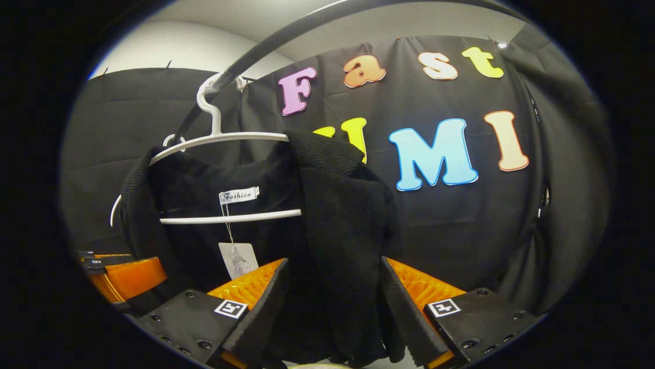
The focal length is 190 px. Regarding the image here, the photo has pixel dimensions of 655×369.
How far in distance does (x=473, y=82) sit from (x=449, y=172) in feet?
1.714

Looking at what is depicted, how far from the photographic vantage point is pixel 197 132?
0.997 meters

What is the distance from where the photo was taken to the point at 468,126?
580 millimetres

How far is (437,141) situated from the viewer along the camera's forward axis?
65.4 cm

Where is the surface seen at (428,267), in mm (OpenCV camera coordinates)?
(460, 436, 692)

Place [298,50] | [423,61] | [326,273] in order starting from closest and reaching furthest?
1. [326,273]
2. [423,61]
3. [298,50]

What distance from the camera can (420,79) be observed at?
0.659 m

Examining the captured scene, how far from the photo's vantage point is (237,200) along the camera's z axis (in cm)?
20.4

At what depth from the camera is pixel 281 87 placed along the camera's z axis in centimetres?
100.7

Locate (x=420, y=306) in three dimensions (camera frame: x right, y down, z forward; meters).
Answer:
(0.047, 0.072, 0.067)

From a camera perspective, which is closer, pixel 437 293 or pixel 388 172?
pixel 437 293

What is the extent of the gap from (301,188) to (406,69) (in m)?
0.903

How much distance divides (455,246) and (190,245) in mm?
889

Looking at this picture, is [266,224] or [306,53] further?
[306,53]

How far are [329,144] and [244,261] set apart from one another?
191 millimetres

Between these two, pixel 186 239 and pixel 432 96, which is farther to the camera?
pixel 432 96

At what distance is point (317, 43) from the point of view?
1.915 m

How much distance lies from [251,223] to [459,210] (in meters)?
0.766

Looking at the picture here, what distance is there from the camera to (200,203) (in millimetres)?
192

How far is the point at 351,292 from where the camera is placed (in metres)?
0.161

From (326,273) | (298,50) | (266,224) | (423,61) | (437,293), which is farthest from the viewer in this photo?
(298,50)

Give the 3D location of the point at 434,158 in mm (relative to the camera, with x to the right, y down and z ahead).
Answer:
(437, -120, 667)

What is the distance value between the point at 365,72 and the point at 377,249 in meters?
0.964
